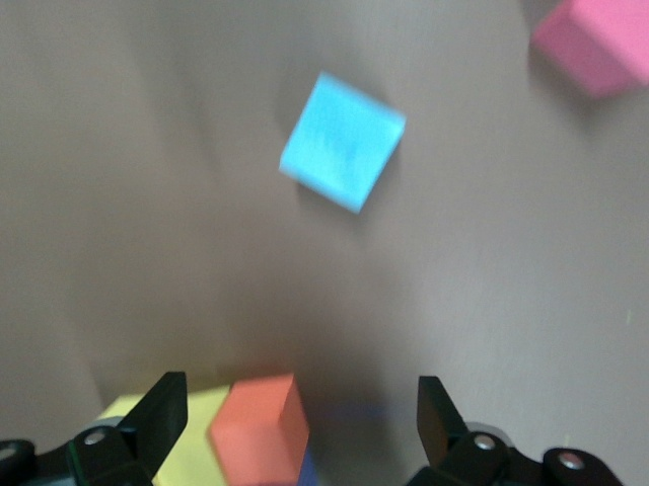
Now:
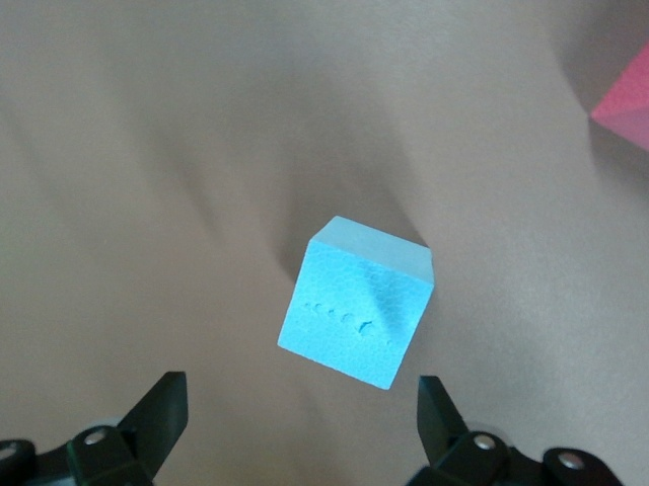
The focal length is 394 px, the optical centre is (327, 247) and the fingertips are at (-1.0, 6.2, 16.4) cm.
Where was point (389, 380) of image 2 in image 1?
[362, 196]
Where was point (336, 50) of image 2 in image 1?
out of view
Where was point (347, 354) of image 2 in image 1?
[333, 170]
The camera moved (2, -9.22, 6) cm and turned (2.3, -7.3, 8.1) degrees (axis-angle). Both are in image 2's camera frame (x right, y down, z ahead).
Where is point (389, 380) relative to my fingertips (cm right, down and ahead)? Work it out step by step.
In image 1: (362, 196)
Lens distortion: small
With the camera's turn undone = (362, 196) rotated by (-2.3, 7.3, -8.1) degrees = (406, 203)
Shift in y = 203 - 380 = -177 px
Pixels from centre = 203 - 247 = -44 px
Depth = (focal length * move down - pixels from centre * move ahead) / shift = (394 * (-9.22) - (-44) * 6) / (-177) = (-3632.68 - (-264)) / (-177) = -3368.68 / (-177) = 19.0 cm
Right of the camera = (x - centre x) * depth / focal length = (389 - 327) * 19.0 / 394 = 3.0 cm
Down from the camera = (y - centre y) * depth / focal length = (380 - 247) * 19.0 / 394 = 6.4 cm
From the fingertips = (right, down, depth) - fingertips = (3.0, 6.4, 19.0) - (-1.0, 6.2, 16.4) = (4.0, 0.2, 2.6) cm
Would the fingertips close on that exact spot? no
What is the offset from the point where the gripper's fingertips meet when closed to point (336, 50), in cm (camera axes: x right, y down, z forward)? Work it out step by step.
In image 1: out of view, so can't triangulate
Depth ≈ 21.4 cm
Right of the camera = (x - centre x) * depth / focal length = (336 - 327) * 21.4 / 394 = 0.5 cm
Down from the camera = (y - centre y) * depth / focal length = (50 - 247) * 21.4 / 394 = -10.7 cm
From the fingertips = (right, down, depth) - fingertips = (0.5, -10.7, 21.4) - (-1.0, 6.2, 16.4) = (1.5, -16.9, 5.0) cm
Would the fingertips close on that exact spot? no
